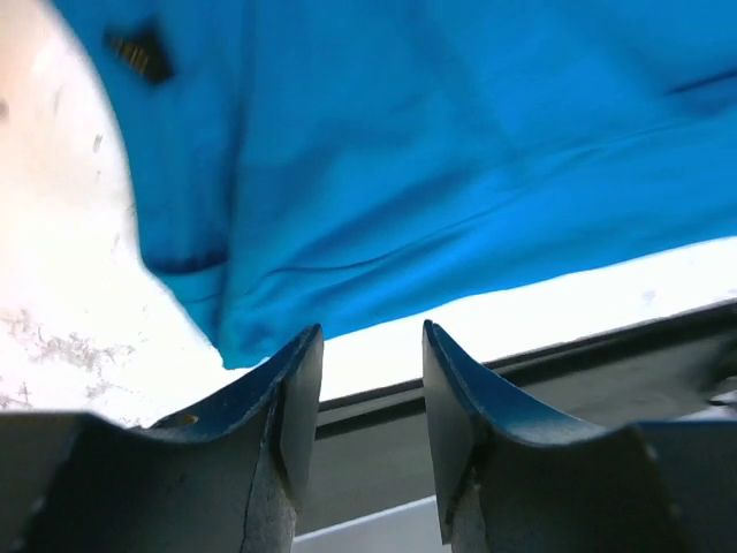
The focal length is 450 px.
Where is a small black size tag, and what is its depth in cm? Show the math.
Pixel: (142, 51)
Edges: (129, 65), (157, 34)
Apparent span = sqrt((157 - 129)^2 + (65 - 34)^2) = 42 px
Physical span: about 1.4 cm
Depth = focal length * physical span / apparent span = 450 * 1.4 / 42 = 15.0 cm
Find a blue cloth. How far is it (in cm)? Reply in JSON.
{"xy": [351, 166], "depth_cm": 18.2}
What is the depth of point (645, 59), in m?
0.19
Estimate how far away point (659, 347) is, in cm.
34.5
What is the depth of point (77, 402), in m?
0.22
